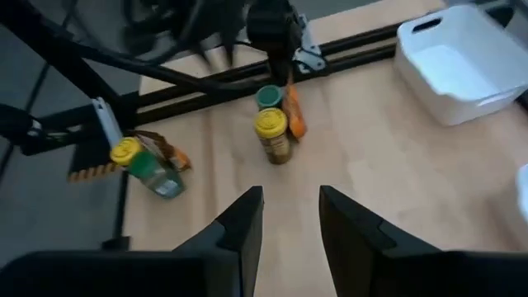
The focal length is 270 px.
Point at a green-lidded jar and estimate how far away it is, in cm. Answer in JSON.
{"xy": [268, 97], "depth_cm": 42.9}
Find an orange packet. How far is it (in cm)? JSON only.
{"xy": [294, 115], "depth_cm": 45.0}
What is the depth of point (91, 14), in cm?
261.4
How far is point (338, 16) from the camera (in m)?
0.646
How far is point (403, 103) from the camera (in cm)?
49.4
